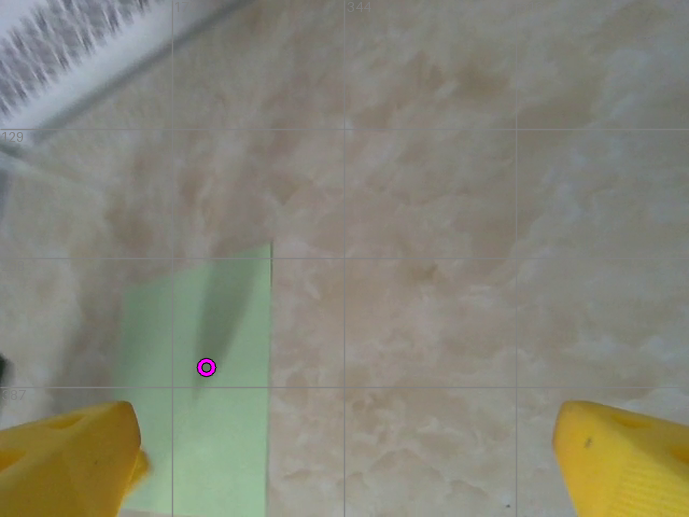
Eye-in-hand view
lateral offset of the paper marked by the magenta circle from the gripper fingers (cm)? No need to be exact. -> 11 cm left
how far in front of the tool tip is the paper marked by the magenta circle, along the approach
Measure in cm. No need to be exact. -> 20 cm
